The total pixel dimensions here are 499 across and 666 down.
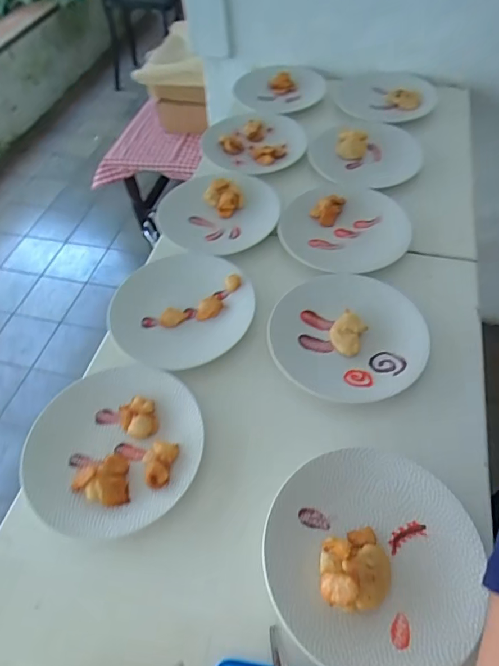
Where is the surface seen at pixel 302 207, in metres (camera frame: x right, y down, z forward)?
(0.086, -0.202, 0.711)

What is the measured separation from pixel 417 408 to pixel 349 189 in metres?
0.403

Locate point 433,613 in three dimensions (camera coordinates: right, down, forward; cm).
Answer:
(16.4, 24.9, 39.1)

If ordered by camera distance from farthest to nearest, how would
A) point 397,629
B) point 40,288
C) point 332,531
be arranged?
point 40,288, point 332,531, point 397,629

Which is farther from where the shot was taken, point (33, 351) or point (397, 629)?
point (33, 351)

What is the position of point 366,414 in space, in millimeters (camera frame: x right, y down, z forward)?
(134, 93, 505)

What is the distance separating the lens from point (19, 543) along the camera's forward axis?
17.81 inches

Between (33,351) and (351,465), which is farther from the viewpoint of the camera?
(33,351)

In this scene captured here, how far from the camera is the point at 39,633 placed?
1.356 feet

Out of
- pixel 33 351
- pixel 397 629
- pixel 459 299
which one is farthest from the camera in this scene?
pixel 33 351

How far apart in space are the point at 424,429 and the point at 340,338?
0.146 metres

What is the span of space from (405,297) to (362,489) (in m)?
0.278

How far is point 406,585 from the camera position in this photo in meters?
0.409

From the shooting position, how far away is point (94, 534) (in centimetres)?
44.8

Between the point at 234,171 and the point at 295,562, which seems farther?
the point at 234,171

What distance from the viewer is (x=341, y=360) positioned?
0.558 metres

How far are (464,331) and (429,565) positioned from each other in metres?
0.294

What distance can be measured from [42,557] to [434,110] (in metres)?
0.965

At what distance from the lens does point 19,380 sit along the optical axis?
4.702 ft

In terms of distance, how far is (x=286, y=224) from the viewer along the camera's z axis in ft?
2.266

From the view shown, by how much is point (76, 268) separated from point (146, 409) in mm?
1375

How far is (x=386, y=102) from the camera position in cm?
90.5

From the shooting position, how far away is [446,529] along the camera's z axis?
16.92 inches
